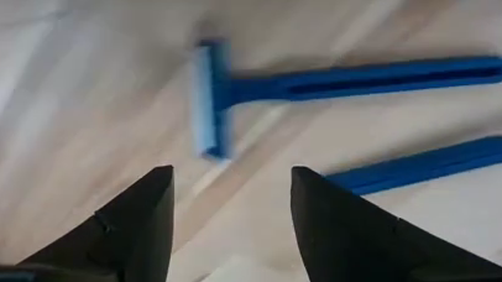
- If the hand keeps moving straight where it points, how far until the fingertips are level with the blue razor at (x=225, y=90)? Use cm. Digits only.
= 4.0
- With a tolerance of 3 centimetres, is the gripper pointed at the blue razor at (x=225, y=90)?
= Yep.
